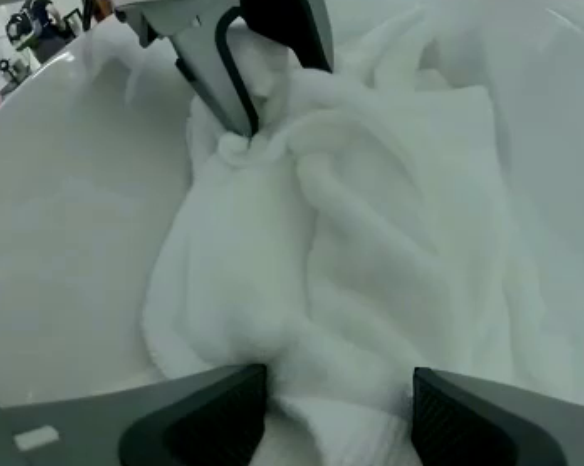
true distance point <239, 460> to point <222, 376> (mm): 32
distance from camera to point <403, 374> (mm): 82
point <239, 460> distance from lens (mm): 71
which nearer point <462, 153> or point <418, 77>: point <462, 153>
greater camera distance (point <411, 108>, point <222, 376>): point <411, 108>
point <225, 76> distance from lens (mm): 147
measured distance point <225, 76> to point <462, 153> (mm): 168
